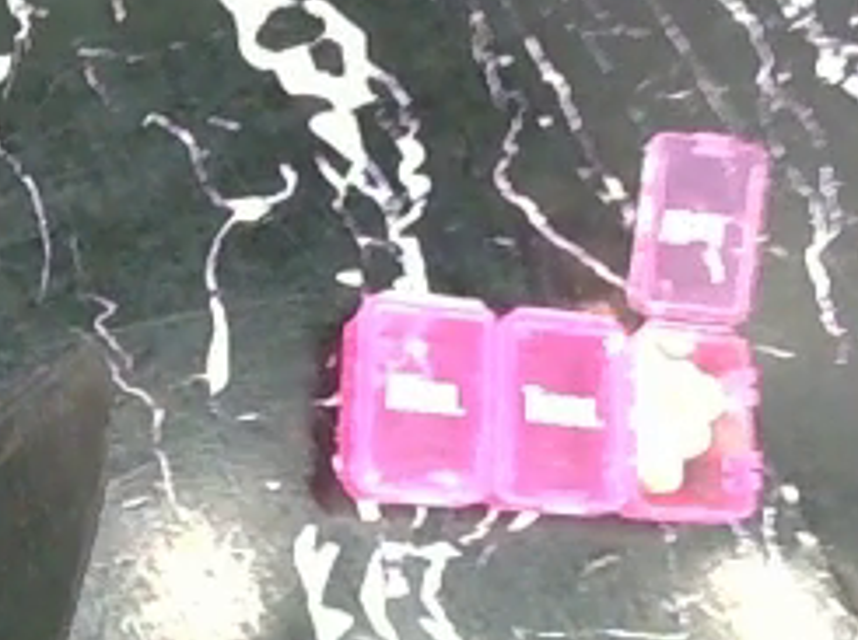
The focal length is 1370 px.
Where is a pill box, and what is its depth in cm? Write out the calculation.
Pixel: (414, 351)
Endpoints: (414, 501), (418, 295)
Size in pixels = √((418 - 414)² + (501 - 295)²) = 206 px
True size ≈ 4.0 cm
Distance from the camera = focal length × true size / size in pixels = 1370 × 4.0 / 206 = 26.6 cm
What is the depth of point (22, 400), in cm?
12.4
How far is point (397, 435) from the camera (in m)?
0.26
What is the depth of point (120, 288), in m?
0.27
